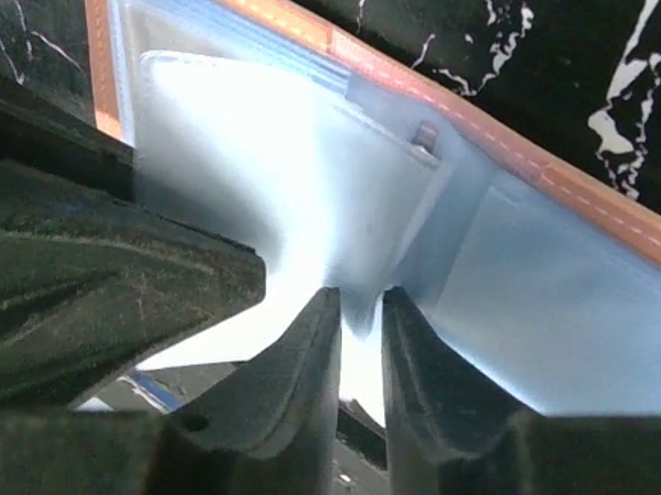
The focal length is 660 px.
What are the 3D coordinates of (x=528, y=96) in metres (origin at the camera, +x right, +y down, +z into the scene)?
(0.031, -0.024, 0.102)

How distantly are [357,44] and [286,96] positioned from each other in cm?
1.7

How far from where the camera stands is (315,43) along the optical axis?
0.375 feet

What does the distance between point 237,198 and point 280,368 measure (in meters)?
0.055

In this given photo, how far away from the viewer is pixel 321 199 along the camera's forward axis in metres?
0.129

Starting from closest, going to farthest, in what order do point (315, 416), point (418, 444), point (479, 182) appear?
point (418, 444) < point (315, 416) < point (479, 182)

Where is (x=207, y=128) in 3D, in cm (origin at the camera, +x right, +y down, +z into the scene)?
(-2.5, -2.4, 13.5)

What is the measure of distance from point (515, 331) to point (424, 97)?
0.156 ft

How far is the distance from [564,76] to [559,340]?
49 millimetres

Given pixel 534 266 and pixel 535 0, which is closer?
pixel 535 0

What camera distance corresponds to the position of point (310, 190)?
129 millimetres

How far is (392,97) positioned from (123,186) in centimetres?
5.3

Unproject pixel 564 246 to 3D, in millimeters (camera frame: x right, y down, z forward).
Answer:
(39, 0, 107)

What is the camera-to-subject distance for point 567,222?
104 millimetres

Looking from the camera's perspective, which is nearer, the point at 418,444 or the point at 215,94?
the point at 418,444

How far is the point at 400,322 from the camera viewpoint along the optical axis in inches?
4.61

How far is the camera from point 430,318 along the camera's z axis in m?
0.135

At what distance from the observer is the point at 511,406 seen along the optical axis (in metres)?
0.082

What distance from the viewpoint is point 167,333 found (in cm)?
12.8

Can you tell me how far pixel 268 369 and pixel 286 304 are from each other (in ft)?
0.196

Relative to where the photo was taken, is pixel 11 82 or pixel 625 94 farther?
pixel 11 82

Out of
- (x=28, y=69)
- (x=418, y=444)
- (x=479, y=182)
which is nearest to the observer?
(x=418, y=444)

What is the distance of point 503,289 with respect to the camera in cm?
12.0
